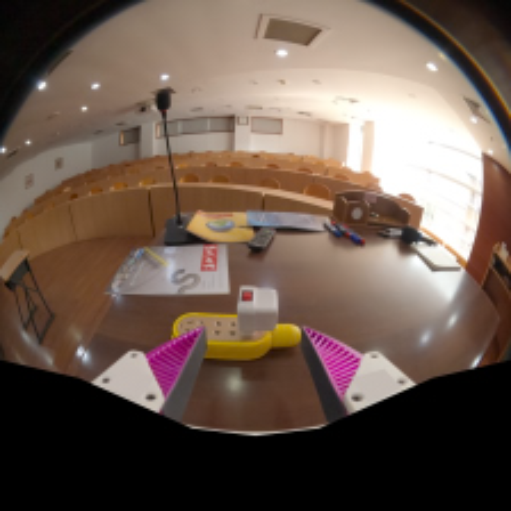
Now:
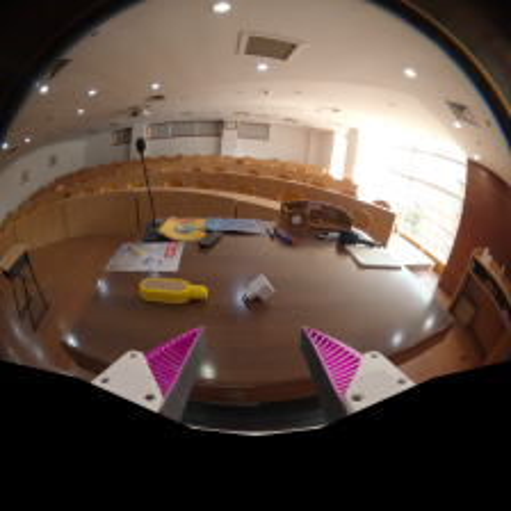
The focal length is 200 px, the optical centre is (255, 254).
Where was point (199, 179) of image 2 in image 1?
[216, 174]
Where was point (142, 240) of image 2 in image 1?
[163, 243]
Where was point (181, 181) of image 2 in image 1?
[197, 176]
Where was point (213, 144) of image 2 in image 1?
[226, 140]
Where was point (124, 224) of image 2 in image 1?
[136, 224]
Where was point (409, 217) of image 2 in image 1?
[430, 212]
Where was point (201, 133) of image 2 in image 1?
[213, 129]
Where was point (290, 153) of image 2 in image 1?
[306, 148]
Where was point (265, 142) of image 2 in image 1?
[279, 137]
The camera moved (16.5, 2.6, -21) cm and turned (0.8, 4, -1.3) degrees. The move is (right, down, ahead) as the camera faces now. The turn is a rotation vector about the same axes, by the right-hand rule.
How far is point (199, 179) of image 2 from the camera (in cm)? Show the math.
Match in image 1: (216, 174)
Lens distortion: too large to triangulate
Depth by eye ≈ 348.3 cm
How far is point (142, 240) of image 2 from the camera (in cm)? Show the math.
Match in image 1: (163, 243)
Lens distortion: too large to triangulate
Depth by eye ≈ 73.8 cm
